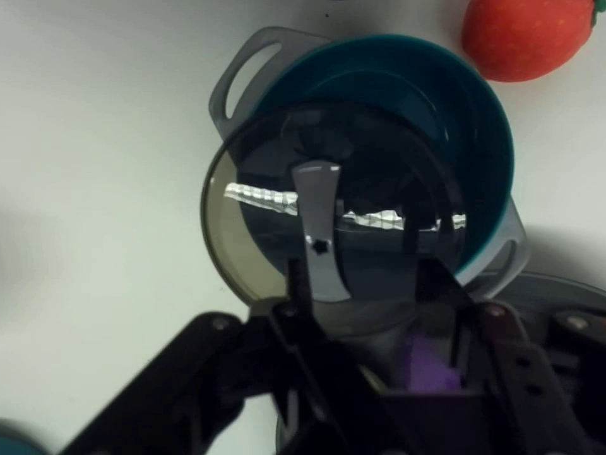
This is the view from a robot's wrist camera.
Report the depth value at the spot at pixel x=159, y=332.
32.4 centimetres
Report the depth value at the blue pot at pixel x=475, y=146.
20.8 centimetres
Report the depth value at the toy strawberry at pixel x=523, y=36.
20.6 centimetres
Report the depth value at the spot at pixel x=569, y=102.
25.5 centimetres
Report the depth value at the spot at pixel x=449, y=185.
18.2 centimetres
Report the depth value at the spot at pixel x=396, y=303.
20.3 centimetres
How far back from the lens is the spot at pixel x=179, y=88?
27.2 centimetres
